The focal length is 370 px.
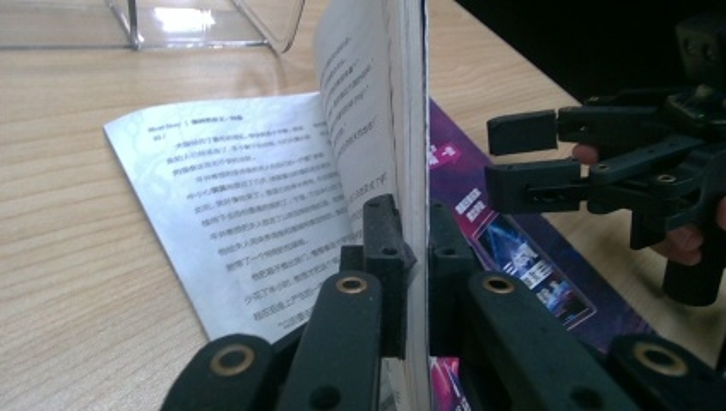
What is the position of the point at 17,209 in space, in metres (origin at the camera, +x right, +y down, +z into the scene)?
(-0.119, 0.002, 0.128)

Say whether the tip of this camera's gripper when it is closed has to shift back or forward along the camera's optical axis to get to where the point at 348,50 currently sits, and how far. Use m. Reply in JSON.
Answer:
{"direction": "forward", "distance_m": 0.031}

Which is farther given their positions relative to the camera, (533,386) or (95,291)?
(95,291)

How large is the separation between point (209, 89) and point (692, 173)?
0.225 meters

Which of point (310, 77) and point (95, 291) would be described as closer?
point (95, 291)

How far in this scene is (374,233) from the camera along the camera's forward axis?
8.7 cm

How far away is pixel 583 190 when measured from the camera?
16.1cm

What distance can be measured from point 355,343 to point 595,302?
19.3cm

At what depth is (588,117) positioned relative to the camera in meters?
0.209

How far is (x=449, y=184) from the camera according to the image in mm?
207

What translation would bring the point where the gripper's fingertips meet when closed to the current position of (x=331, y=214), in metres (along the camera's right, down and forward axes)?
(-0.024, -0.002, 0.054)

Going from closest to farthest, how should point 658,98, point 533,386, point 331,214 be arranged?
1. point 533,386
2. point 331,214
3. point 658,98

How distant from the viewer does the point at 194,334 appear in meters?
0.124

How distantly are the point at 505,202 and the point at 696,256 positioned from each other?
113 millimetres

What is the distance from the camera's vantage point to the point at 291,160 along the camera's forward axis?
7.07 inches

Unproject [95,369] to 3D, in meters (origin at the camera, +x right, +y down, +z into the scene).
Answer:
(-0.078, 0.048, 0.108)

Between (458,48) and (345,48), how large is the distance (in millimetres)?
251

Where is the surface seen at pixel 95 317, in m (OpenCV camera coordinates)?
(-0.084, 0.036, 0.116)

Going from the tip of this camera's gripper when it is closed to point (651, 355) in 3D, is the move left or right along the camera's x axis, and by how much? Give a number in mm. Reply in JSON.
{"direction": "right", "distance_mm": 33}

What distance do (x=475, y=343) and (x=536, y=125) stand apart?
0.188 meters

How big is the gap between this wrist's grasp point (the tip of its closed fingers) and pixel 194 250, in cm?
7.8

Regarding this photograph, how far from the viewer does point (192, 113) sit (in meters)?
0.176

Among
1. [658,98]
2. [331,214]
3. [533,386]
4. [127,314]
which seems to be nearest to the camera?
[533,386]

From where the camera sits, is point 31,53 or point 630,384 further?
point 31,53

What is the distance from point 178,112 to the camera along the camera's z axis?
0.571 feet

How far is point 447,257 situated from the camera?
0.249ft

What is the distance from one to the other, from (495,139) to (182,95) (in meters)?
0.182
